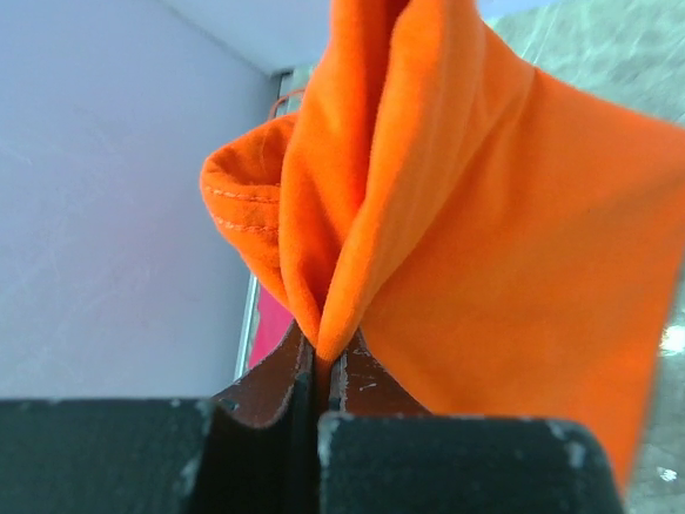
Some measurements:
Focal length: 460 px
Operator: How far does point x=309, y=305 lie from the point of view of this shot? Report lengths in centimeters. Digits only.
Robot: 11.2
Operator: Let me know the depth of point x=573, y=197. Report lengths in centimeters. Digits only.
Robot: 19.7
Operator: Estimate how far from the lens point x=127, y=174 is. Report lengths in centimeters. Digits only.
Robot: 39.0
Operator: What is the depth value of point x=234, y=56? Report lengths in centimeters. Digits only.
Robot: 46.5
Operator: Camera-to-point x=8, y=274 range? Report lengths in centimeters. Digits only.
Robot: 32.9
